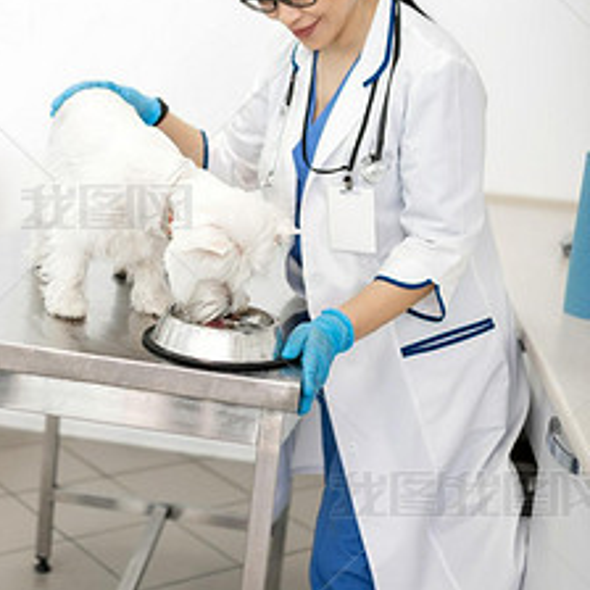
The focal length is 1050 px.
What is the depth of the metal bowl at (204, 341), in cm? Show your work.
Endpoints: (143, 338), (283, 339)
Actual span: about 19.1 cm
Apparent span = sqrt((283 - 143)^2 + (339 - 338)^2) = 140 px
Distance from the camera = focal length * actual span / apparent span = 1050 * 19.1 / 140 = 143.2 cm
